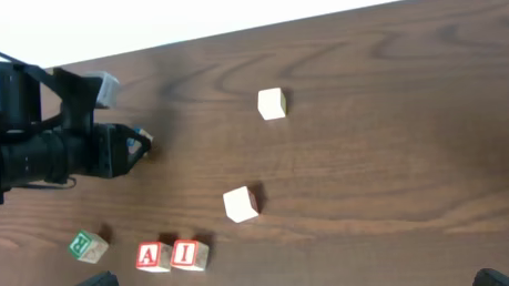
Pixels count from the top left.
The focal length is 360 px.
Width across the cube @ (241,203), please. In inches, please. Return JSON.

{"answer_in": 1.4}

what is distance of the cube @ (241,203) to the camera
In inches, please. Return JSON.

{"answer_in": 16.8}

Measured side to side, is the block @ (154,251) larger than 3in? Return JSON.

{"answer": false}

